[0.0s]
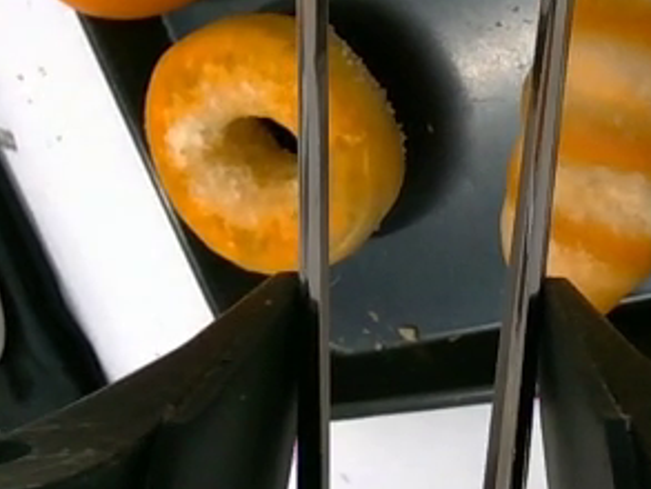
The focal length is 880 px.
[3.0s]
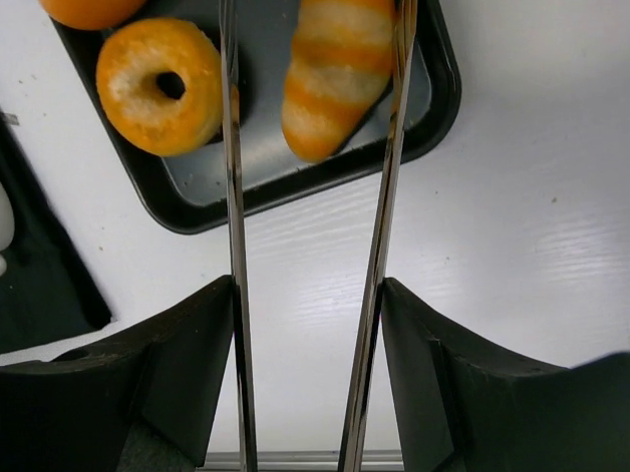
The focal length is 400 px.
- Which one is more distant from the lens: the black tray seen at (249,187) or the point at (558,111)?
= black tray seen at (249,187)
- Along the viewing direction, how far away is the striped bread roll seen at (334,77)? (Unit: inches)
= 8.4
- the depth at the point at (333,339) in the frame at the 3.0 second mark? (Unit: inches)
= 12.6
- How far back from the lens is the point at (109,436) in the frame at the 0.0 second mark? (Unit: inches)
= 3.3
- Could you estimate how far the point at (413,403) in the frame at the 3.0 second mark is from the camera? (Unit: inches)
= 3.7
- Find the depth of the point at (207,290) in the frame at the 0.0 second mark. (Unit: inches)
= 13.4
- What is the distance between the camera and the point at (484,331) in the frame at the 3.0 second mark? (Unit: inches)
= 10.8
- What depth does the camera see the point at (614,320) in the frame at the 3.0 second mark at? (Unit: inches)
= 9.5
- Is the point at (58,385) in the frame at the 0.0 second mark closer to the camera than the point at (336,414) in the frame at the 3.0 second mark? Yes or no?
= no
